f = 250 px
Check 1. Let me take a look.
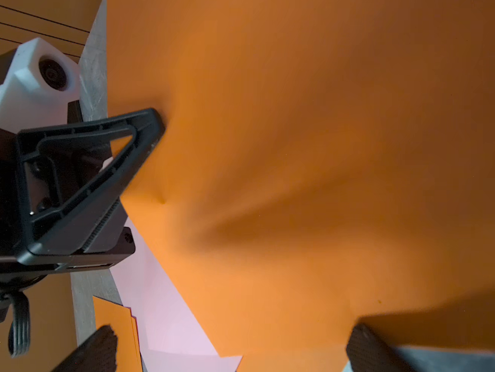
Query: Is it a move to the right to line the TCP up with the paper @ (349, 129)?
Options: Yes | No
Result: Yes
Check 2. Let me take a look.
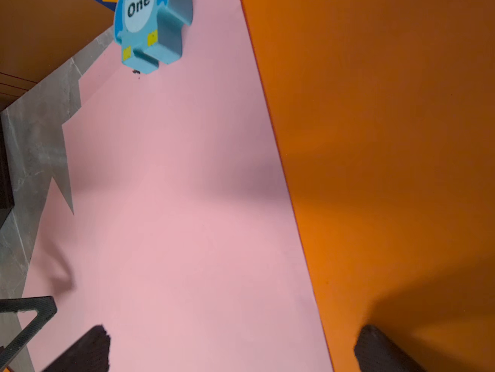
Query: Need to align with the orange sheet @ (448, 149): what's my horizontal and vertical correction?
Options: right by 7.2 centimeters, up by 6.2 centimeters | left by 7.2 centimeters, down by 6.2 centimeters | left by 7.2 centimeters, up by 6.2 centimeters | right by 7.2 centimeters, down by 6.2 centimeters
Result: right by 7.2 centimeters, up by 6.2 centimeters
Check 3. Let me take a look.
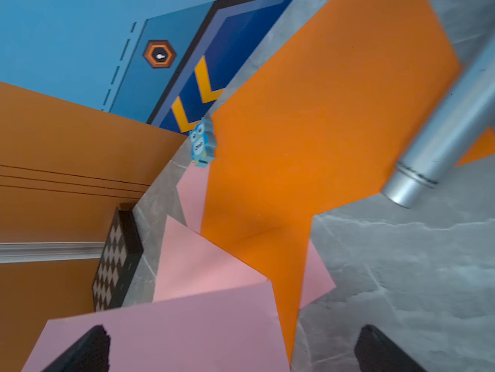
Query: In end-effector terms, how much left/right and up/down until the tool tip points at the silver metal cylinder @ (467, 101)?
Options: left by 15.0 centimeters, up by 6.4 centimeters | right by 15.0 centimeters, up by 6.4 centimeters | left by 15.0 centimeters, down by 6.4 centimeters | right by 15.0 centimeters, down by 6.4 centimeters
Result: right by 15.0 centimeters, up by 6.4 centimeters
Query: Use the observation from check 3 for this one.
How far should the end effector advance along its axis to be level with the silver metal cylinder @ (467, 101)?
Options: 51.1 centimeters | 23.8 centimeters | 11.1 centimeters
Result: 11.1 centimeters
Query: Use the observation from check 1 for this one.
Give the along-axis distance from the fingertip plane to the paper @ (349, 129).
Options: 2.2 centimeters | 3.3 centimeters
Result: 3.3 centimeters
